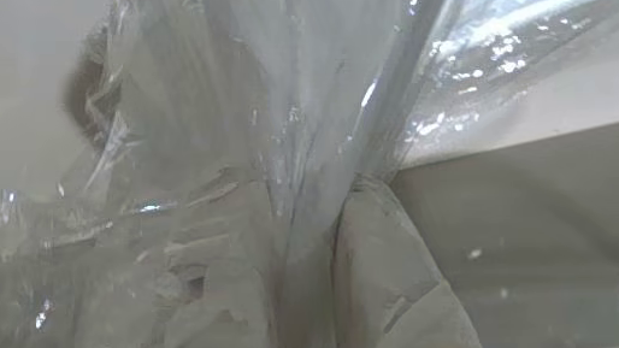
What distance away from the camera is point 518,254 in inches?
10.49

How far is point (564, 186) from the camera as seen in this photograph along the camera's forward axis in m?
0.30

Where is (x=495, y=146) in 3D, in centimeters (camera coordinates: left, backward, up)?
(-8.0, -35.0, 1.1)

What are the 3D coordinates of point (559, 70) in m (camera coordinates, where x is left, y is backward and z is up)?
(-0.105, -0.345, 0.043)

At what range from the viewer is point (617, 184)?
0.30 m

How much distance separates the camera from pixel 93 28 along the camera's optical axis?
13.38 inches

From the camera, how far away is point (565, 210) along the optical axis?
287 millimetres

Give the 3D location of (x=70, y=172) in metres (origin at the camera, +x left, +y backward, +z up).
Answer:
(0.116, -0.365, 0.001)

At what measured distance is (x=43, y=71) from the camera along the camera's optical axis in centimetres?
34.7

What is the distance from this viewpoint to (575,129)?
0.36 metres

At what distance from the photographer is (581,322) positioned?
23.3 centimetres

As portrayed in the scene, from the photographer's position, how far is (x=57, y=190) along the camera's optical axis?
0.37m
